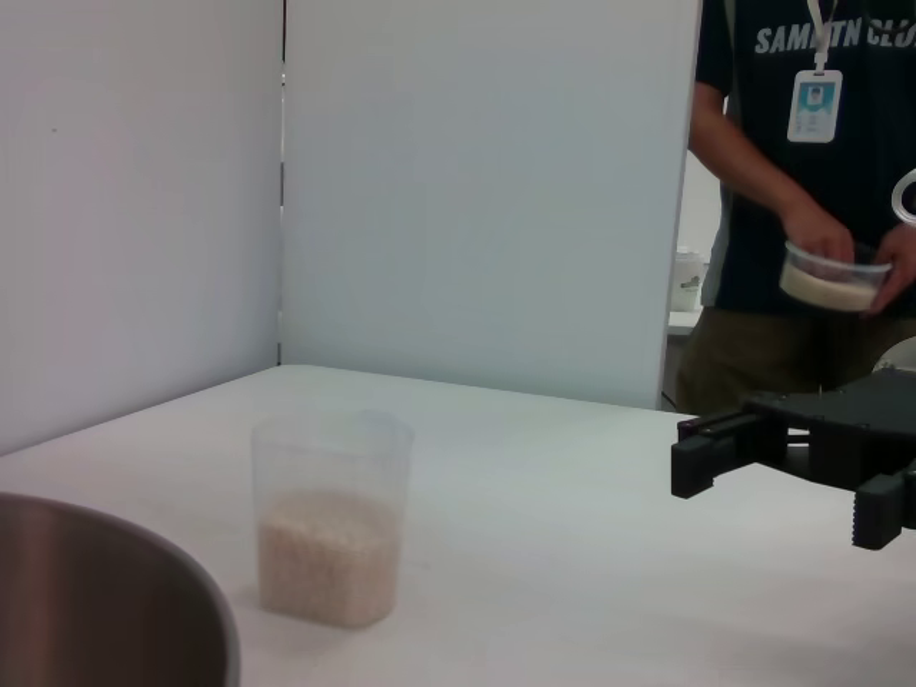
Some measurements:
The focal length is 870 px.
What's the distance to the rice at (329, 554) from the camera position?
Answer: 362mm
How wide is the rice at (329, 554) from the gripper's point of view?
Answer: 60mm
